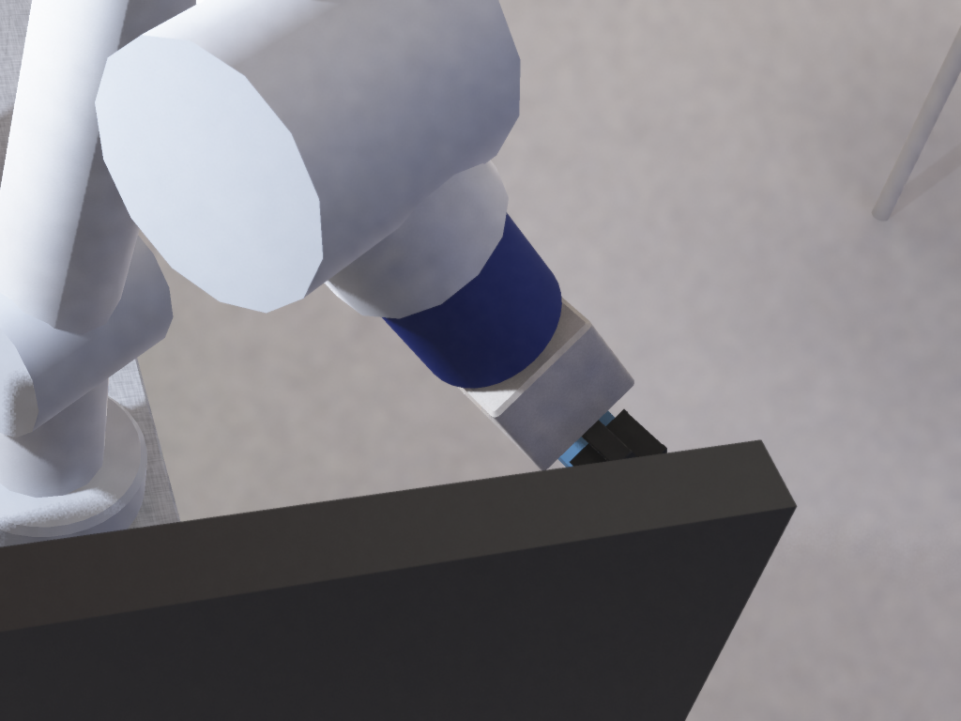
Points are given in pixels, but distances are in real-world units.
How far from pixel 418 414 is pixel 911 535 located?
651mm

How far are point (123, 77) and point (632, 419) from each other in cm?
24.4

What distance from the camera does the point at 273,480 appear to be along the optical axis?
6.969 feet

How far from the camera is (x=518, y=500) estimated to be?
38.8cm

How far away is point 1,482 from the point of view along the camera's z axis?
101.7 cm

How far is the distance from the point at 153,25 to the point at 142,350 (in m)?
0.27

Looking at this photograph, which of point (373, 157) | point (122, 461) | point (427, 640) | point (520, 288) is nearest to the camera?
point (427, 640)

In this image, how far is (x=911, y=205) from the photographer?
2728 mm

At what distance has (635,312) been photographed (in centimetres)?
244.6

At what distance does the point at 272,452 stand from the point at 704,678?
5.666 ft

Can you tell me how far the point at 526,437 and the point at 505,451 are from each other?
1.58 meters

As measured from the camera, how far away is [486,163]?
59.3cm

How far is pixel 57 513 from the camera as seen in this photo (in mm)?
1013

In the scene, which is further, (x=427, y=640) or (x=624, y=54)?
(x=624, y=54)

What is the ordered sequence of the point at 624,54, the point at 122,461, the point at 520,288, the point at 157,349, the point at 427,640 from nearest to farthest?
the point at 427,640
the point at 520,288
the point at 122,461
the point at 157,349
the point at 624,54

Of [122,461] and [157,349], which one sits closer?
[122,461]

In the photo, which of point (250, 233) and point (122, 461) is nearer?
point (250, 233)

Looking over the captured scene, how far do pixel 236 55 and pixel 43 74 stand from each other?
0.31 meters

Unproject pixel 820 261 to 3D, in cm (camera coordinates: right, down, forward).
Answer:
(50.0, -14.6, 259.5)

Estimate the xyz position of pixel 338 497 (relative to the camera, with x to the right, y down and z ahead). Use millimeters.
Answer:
(-171, 164, 2126)

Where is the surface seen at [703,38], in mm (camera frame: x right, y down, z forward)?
(369, -532, 2922)

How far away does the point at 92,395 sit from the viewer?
3.198 feet

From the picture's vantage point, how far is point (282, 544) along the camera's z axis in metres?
0.37
